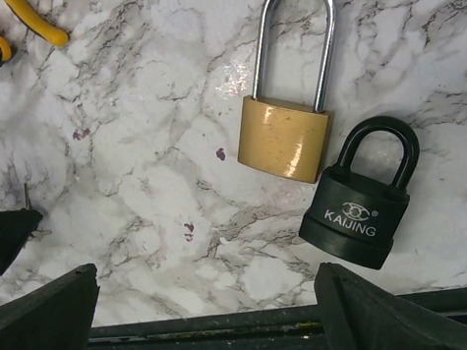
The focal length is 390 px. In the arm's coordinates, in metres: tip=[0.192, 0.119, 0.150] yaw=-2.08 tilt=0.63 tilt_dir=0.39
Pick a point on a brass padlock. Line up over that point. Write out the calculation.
Brass padlock: pixel (285, 137)
Spot straight below the gripper: (311, 172)
Gap right in the image ≈ -0.018 m
Gap up in the image ≈ 0.021 m
Image right, in the arm's axes = (cos(yaw), sin(yaw)) = (cos(-2.08), sin(-2.08)) = (-0.487, -0.873)
Image up, in the arm's axes = (-sin(yaw), cos(yaw)) = (0.873, -0.487)
Move = gap right × image right + gap up × image up = -0.018 × (-0.487, -0.873) + 0.021 × (0.873, -0.487) = (0.027, 0.005) m
Goal = tip + move = (0.192, 0.119) + (0.027, 0.005) = (0.219, 0.124) m
Length of the move = √(0.027² + 0.005²) = 0.027 m
Lined up before moving (within 0.02 m)? 0.027 ≥ 0.02, so no
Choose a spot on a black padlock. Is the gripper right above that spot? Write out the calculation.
Black padlock: pixel (358, 205)
Spot straight below the gripper: (311, 172)
Gap right in the image ≈ 0.032 m
Gap up in the image ≈ -0.013 m
Image right, in the arm's axes = (cos(yaw), sin(yaw)) = (cos(-2.08), sin(-2.08)) = (-0.487, -0.873)
Image up, in the arm's axes = (-sin(yaw), cos(yaw)) = (0.873, -0.487)
Move = gap right × image right + gap up × image up = 0.032 × (-0.487, -0.873) + (-0.013) × (0.873, -0.487) = (-0.027, -0.022) m
Goal = tip + move = (0.192, 0.119) + (-0.027, -0.022) = (0.165, 0.097) m
Length of the move = √((-0.027)² + (-0.022)²) = 0.035 m
Lined up (within 0.02 m)? 0.035 ≥ 0.02, so no
